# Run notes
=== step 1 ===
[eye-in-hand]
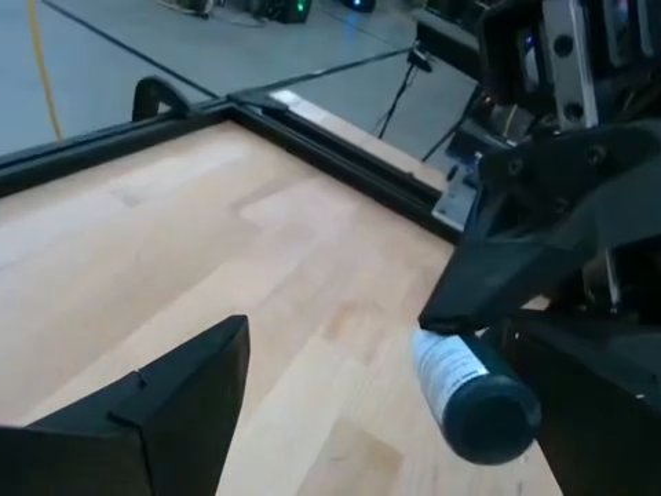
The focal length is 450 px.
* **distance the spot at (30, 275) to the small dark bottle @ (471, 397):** 31 centimeters
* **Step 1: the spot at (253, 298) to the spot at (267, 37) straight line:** 396 centimeters
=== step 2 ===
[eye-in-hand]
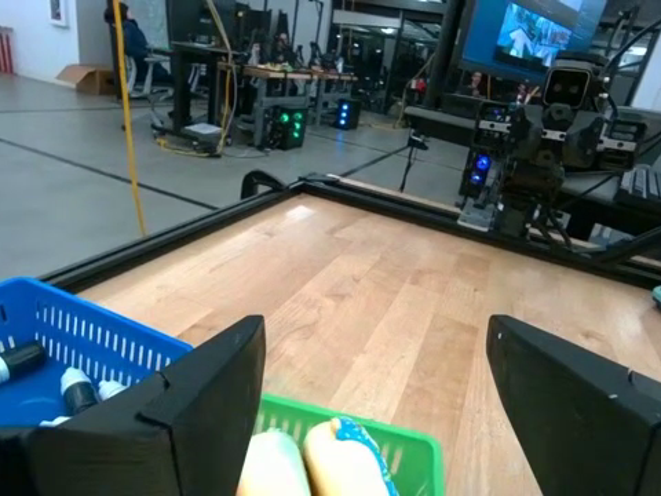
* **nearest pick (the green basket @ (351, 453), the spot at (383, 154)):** The green basket @ (351, 453)
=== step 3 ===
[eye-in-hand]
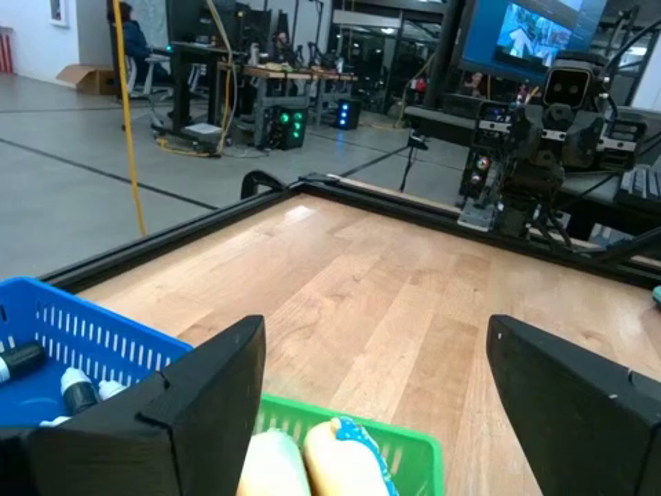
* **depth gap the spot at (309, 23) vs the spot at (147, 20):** 89 centimeters
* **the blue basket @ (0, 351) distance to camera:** 30 centimeters
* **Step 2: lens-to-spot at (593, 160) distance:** 49 centimeters
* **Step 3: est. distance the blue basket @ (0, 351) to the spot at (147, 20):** 501 centimeters
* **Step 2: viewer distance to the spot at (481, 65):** 111 centimeters
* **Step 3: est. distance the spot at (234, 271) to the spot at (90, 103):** 582 centimeters
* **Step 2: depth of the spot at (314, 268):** 53 centimeters
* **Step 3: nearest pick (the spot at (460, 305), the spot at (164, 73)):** The spot at (460, 305)
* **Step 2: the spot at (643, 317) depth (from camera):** 55 centimeters
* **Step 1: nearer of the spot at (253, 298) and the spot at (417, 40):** The spot at (253, 298)
